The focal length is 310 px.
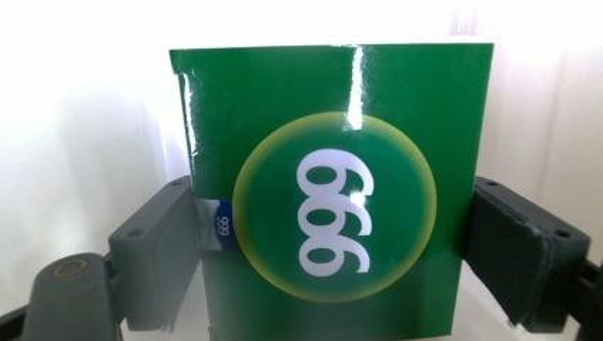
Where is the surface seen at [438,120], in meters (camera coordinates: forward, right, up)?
(0.075, 0.033, 0.012)

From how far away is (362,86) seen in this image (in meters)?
0.072

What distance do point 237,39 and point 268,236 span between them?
0.351 ft

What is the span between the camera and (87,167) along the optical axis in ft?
0.546

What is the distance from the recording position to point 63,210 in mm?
174

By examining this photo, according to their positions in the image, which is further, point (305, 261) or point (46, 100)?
point (46, 100)

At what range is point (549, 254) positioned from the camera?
0.203ft

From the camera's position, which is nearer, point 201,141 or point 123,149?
point 201,141

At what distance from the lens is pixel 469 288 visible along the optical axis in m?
0.184

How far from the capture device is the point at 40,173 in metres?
0.168

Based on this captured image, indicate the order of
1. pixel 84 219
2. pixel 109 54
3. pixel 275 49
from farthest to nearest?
pixel 84 219
pixel 109 54
pixel 275 49

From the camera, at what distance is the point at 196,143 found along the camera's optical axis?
0.253ft

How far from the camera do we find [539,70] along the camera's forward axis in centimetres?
15.3

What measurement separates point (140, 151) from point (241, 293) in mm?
111

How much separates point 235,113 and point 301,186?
24mm

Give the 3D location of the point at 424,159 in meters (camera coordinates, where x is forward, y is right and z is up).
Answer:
(0.077, 0.030, 0.003)

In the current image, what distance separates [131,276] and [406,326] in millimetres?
74

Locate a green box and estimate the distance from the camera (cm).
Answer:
[334, 193], 7.8 cm
